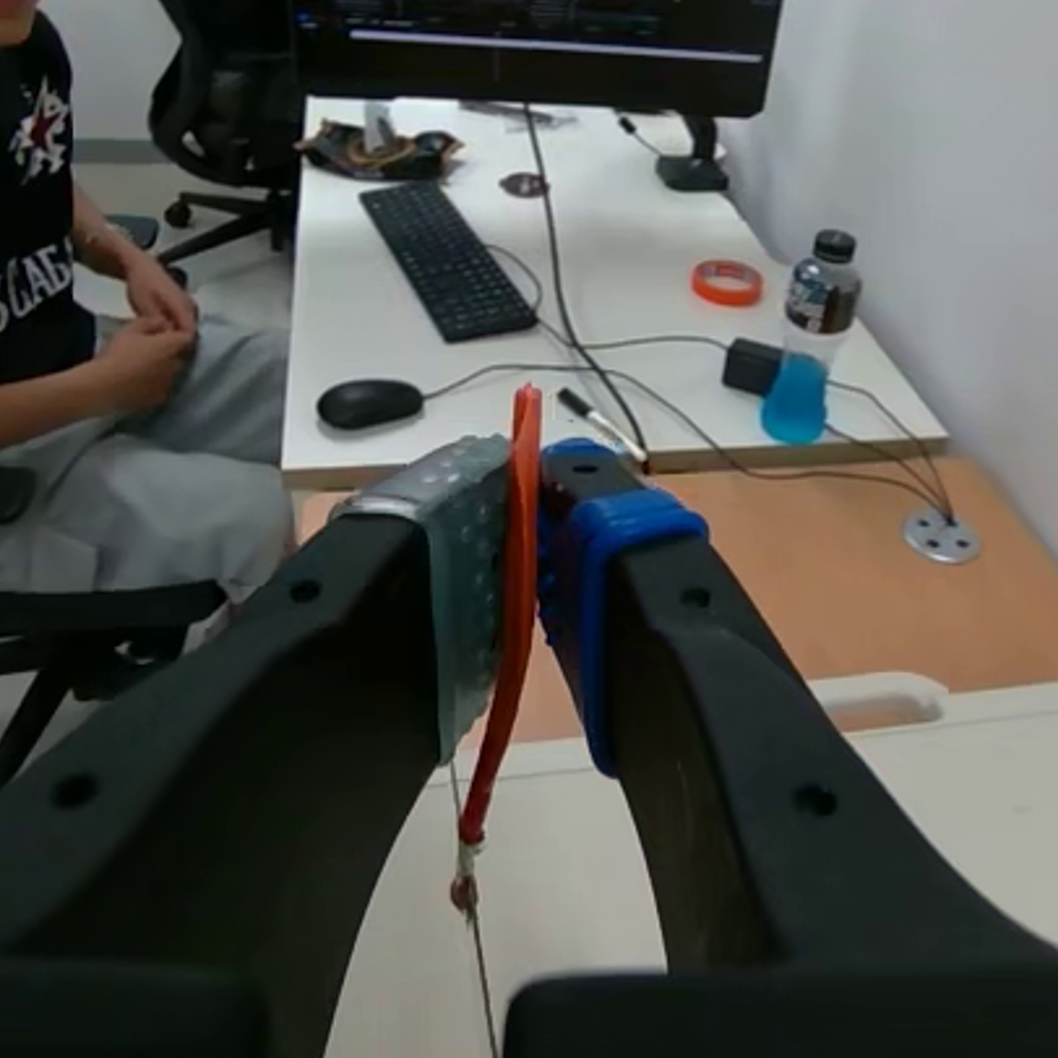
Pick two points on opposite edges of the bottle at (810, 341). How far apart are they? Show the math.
True span ~ 22.6 cm
Edges: (784, 442), (840, 233)
Apparent span = sqrt((840 - 784)**2 + (442 - 233)**2) = 216 px
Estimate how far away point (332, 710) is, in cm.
8.6
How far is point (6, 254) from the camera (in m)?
1.069
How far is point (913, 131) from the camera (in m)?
1.146
